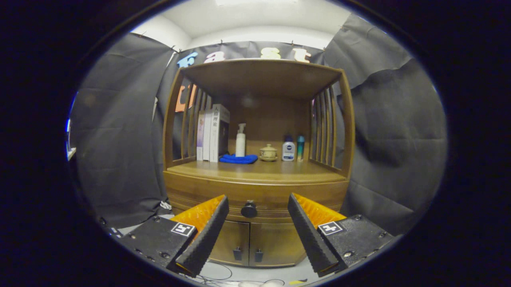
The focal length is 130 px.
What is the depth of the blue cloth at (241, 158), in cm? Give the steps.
Real size ≈ 16.6 cm
Edge pixels: (219, 158), (256, 159)
Size in the image = √((256 - 219)² + (159 - 158)²) = 37 px
Depth = focal length · real size / size in the image = 130 · 16.6 / 37 = 58.3 cm
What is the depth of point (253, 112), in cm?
69.1
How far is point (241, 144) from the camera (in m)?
0.642
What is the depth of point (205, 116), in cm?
52.7
